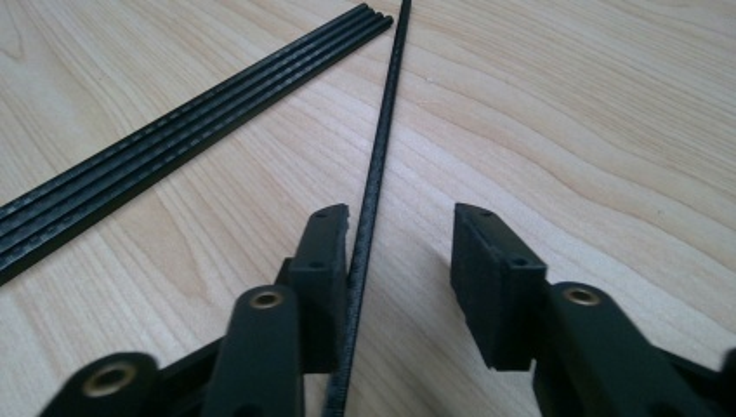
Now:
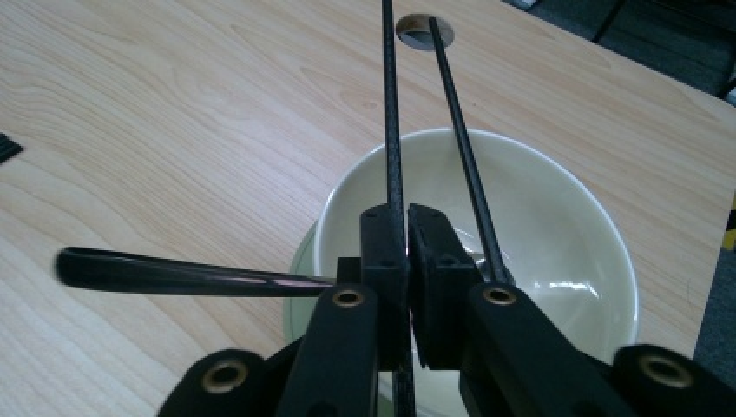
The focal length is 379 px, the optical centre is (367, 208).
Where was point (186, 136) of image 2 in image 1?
[607, 23]
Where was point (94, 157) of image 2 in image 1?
[490, 40]
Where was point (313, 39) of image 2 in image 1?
out of view
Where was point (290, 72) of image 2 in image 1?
out of view
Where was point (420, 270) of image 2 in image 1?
on the gripper
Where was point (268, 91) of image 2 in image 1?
out of view
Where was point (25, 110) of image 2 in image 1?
out of view
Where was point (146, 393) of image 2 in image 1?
out of view
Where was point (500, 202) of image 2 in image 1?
out of view
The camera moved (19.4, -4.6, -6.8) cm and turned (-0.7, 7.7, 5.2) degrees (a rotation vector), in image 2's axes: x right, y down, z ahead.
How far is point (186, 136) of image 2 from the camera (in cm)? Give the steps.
Same point in image 1: (607, 23)
Lens distortion: small
With the camera's turn undone = (607, 23) rotated by (0.7, -7.7, -5.2) degrees = (526, 13)
Disparity in x = 526 - 186 = 340 px
Pixels from centre = 526 - 367 = 159 px
Depth = (focal length * move right - pixels from centre * move ahead) / disparity = (379 * 19.4 - 159 * (-6.8)) / 340 = (7352.6 - (-1081.2)) / 340 = 8433.8 / 340 = 24.8 cm
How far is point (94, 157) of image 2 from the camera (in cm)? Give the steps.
Same point in image 1: (490, 40)
Lens distortion: small
With the camera's turn undone = (490, 40) rotated by (0.7, -7.7, -5.2) degrees = (421, 32)
Disparity in x = 421 - 94 = 327 px
Pixels from centre = 421 - 367 = 54 px
Depth = (focal length * move right - pixels from centre * move ahead) / disparity = (379 * 19.4 - 54 * (-6.8)) / 327 = (7352.6 - (-367.2)) / 327 = 7719.8 / 327 = 23.6 cm
